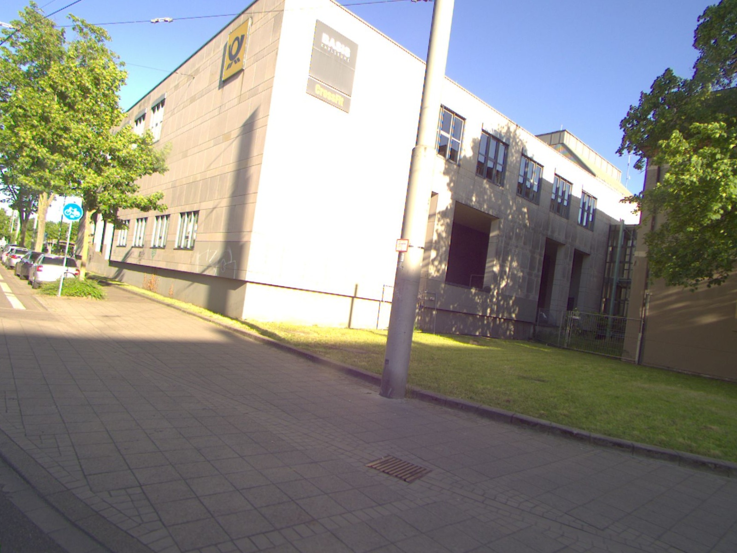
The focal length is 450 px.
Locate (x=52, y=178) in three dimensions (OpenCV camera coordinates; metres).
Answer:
(-10.81, -3.22, 15.59)

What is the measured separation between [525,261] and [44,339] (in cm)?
2416

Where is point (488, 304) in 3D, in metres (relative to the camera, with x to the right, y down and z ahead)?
(6.53, 1.49, 24.73)

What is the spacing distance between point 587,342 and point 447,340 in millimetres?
13701

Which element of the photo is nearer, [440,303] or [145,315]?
[145,315]

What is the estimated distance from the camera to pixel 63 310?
12.8m

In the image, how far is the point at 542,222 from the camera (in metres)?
28.0

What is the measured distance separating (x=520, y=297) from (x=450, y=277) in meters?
4.51

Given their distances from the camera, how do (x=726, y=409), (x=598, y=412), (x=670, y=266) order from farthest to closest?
(x=670, y=266) → (x=726, y=409) → (x=598, y=412)

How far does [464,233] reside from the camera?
2992cm

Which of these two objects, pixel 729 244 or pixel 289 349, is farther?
pixel 729 244

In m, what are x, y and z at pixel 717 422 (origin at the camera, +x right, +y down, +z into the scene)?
(6.47, 2.61, 8.37)

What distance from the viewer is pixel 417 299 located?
7314 mm

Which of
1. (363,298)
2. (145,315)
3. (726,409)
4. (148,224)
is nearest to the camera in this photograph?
(726,409)

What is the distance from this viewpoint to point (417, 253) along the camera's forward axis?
7.26m

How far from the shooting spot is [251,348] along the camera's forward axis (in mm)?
10602

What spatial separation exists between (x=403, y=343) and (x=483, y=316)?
59.9 ft

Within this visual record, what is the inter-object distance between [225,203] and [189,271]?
156 inches

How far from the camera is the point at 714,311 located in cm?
1903

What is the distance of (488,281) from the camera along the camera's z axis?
2502cm

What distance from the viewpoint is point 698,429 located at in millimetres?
7454

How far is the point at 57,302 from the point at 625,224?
3768cm
